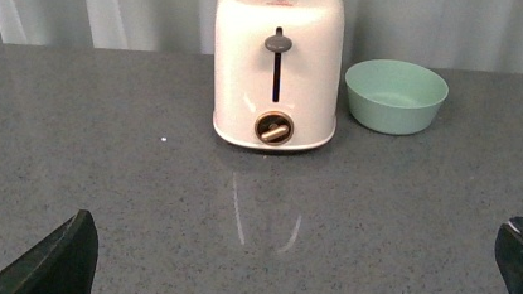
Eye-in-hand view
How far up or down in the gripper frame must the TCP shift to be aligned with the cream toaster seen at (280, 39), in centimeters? Down 9.0 centimeters.
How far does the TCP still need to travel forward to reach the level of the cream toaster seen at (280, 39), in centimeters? Roughly 35.2 centimeters.
